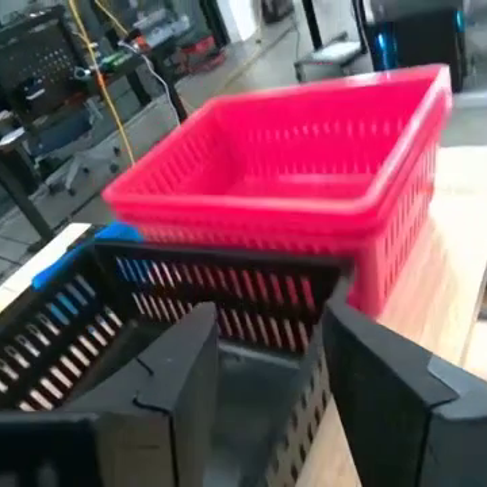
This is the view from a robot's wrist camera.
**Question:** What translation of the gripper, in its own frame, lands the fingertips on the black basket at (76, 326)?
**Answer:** 9.2 centimetres to the left, 6.3 centimetres down and 10.1 centimetres forward.

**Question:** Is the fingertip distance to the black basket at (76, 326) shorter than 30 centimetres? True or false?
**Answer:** True.

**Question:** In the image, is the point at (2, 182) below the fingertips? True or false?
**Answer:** False.

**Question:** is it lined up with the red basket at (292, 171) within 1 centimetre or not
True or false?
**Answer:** False.

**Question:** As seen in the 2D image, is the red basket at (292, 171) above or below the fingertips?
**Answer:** Above.

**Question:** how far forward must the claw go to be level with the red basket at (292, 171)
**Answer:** 19.0 centimetres.

